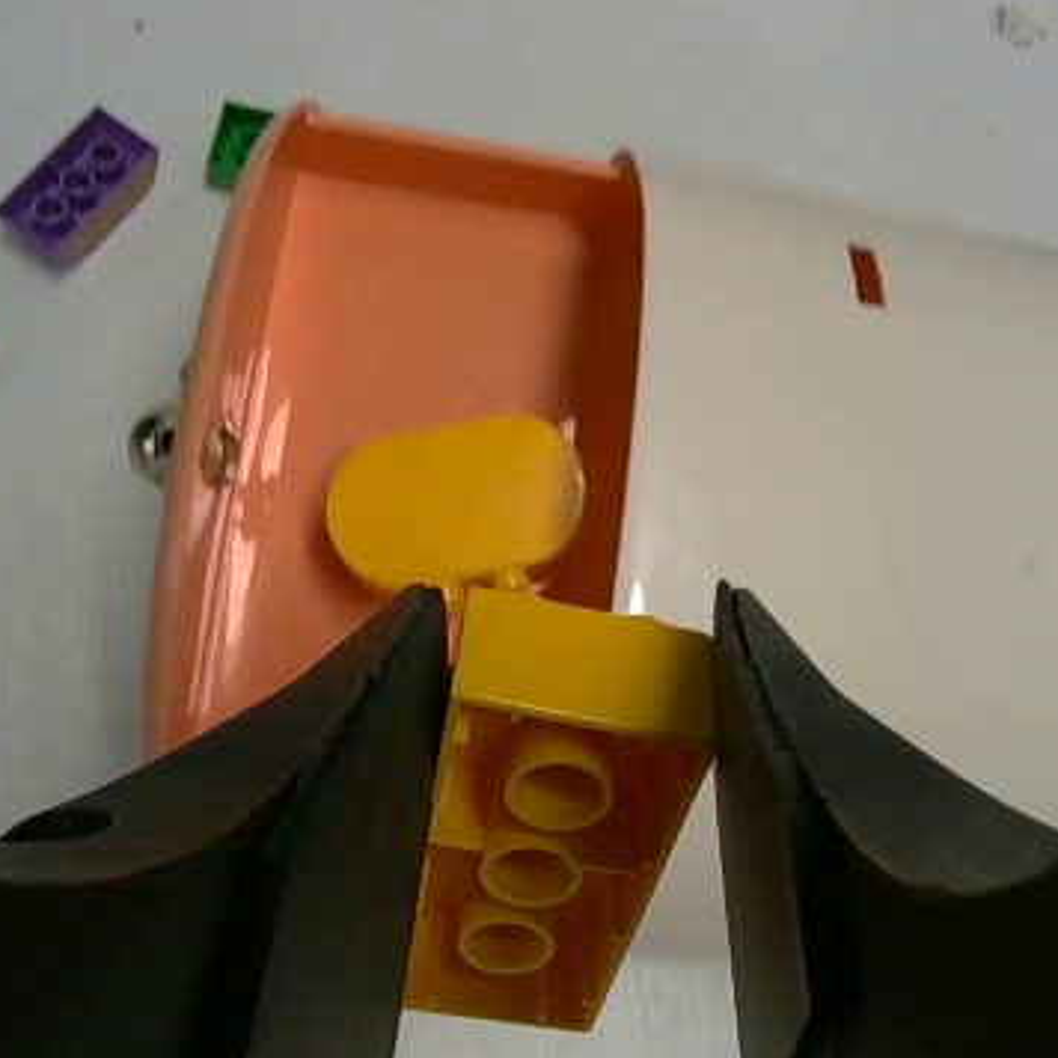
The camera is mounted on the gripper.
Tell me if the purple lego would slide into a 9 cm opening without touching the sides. yes
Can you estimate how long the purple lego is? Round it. 6 cm
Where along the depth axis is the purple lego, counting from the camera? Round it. 47 cm
